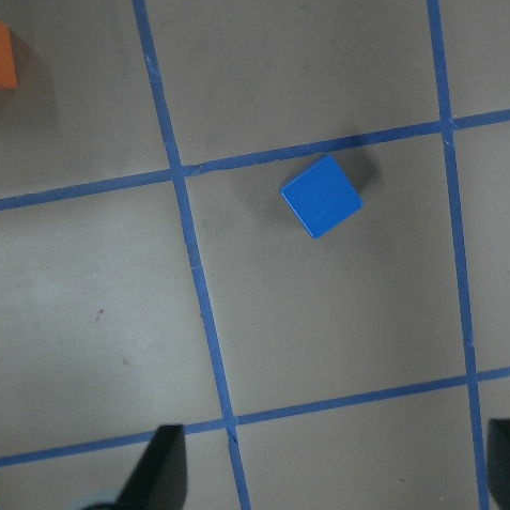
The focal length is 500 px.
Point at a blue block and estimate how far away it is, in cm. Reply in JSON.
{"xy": [321, 195], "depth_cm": 39.0}
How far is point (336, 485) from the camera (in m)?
0.50
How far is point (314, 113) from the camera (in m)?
0.43
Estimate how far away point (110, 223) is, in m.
0.44
